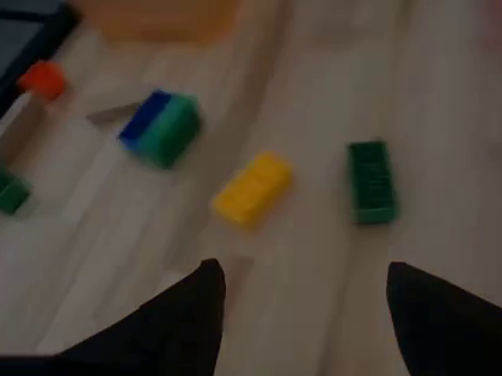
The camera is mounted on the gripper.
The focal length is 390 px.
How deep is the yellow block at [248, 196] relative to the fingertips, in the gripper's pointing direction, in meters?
0.196 meters
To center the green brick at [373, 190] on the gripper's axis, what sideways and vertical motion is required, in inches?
right by 2.5 inches; down by 1.1 inches
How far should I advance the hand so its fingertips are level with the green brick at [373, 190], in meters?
0.186 meters
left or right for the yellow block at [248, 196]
left
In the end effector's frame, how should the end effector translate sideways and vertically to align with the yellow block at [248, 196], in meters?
left by 0.033 meters; down by 0.035 meters
